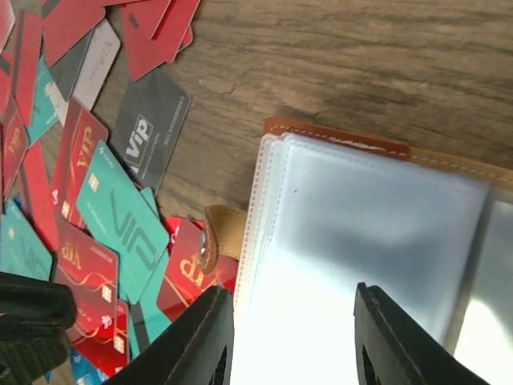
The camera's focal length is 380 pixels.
Sliding the red VIP card at (71, 12) straight sideways in the image until it meets the black VIP card at (154, 106), which direction would it travel: left or right?
right

Taking error as where the robot ended minus where it should be, in image x increasing rightward: if it should be at the black VIP card at (154, 106) but ended at the glossy red card at (38, 209), is the error positive or negative?
negative

Compared with the teal credit card at (119, 219), which side edge of the frame is the glossy red card at (38, 209) closer to, right or left?
left

From the viewpoint of someone looking back toward the camera, is the teal credit card at (119, 219) on their left or right?
right

Is `depth(the glossy red card at (38, 209)) - depth(the black VIP card at (154, 106))` negative or positive?
positive

If you counted objects on each side of the photo's vertical midline, which side's count, right or left, would leave out the red VIP card at (71, 12)?
right

